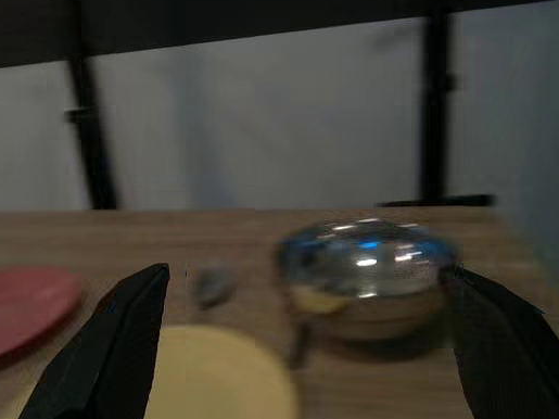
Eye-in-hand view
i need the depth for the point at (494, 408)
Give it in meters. Measured from the camera, the point at (494, 408) is 0.085 meters away.
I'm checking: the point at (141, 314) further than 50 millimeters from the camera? Yep
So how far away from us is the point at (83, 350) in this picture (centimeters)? The camera sees the point at (83, 350) at a depth of 7.2 centimeters.
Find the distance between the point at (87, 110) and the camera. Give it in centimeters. The point at (87, 110) sits 98.6 centimeters from the camera.
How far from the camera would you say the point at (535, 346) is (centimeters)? The camera sees the point at (535, 346) at a depth of 7.6 centimeters.
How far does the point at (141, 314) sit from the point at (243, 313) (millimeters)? A string stretched from the point at (243, 313) to the point at (141, 314) would measure 360 millimeters.
